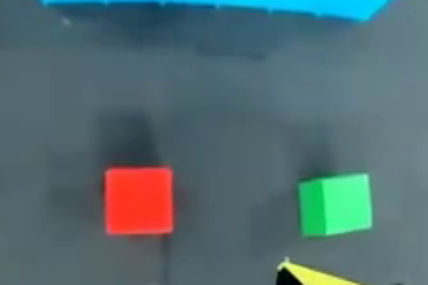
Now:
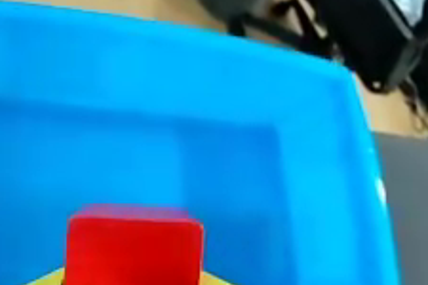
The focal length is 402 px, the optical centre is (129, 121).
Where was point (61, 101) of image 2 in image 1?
out of view
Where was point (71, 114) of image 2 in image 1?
out of view
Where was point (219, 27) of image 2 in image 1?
out of view
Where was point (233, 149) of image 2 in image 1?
out of view
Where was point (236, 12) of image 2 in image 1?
out of view
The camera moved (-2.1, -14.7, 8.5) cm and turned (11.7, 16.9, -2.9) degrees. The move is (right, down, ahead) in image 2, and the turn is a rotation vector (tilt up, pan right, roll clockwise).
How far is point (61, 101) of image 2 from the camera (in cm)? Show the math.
Match in image 1: out of view, so can't triangulate
Depth by eye ≈ 21.2 cm
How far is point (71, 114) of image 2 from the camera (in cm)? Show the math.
Match in image 1: out of view, so can't triangulate
Depth by eye ≈ 21.7 cm
